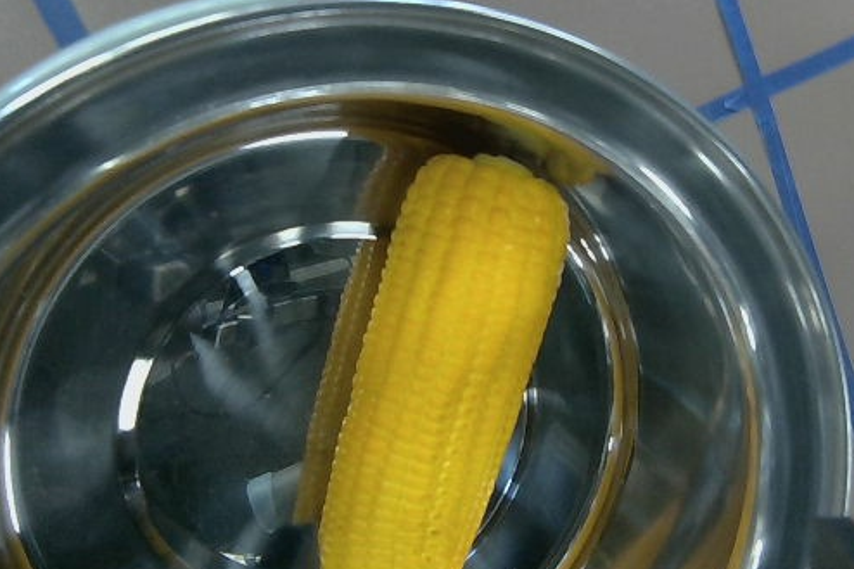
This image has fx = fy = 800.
### For alignment with the corn near (469, 282), is a left correction of the hand required? Return a boolean.
True

### How big a vertical shift, in the gripper's frame, aims the gripper at the corn near (469, 282) in mm? Number only. Use signs: + is up.
44

### Report the distance the corn near (469, 282) lies ahead of the fingertips along the gripper's heading. I need it in mm. Number only.
58

